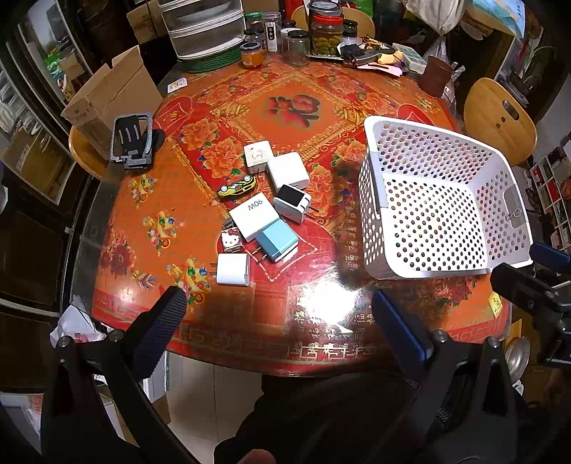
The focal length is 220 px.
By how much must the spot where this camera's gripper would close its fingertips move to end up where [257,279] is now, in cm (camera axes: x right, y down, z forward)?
(-3.2, 4.5, 18.8)

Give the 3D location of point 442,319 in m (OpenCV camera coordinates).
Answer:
(0.271, 0.156, 0.267)

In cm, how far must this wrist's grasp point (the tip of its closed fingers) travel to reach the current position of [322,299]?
19.6

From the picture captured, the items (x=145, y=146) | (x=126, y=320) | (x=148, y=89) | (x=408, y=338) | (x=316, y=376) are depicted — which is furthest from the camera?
(x=148, y=89)

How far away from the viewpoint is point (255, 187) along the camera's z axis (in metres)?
0.375

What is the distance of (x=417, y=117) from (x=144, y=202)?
0.658 metres

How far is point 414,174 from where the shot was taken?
342 mm

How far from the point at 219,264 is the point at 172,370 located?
105.5cm

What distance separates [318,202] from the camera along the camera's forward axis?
35.7cm

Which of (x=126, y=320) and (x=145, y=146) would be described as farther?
(x=145, y=146)

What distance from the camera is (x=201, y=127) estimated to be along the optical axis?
0.445 m

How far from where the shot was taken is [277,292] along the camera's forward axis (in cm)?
31.0

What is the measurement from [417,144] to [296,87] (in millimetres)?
342

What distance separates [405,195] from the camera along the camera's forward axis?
33.4 cm

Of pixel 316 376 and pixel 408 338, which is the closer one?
pixel 408 338

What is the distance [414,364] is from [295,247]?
10.71 inches

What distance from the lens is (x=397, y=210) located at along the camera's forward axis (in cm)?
32.6

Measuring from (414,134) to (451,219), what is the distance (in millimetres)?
176

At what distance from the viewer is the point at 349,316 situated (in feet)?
0.947

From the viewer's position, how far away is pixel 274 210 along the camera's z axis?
1.041 ft

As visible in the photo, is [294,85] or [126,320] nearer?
[126,320]

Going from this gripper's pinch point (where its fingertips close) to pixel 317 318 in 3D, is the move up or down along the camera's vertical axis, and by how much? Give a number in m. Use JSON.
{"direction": "down", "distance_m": 0.097}

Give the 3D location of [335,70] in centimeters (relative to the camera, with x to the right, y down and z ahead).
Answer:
(16.3, -44.6, 51.0)

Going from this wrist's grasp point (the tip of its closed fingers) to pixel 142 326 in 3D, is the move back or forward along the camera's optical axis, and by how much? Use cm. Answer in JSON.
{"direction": "back", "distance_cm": 5.5}

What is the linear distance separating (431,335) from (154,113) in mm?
678

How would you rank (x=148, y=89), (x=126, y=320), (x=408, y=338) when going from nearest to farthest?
(x=408, y=338), (x=126, y=320), (x=148, y=89)

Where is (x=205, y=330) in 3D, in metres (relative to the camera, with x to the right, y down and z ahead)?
(-0.110, 0.159, 0.294)
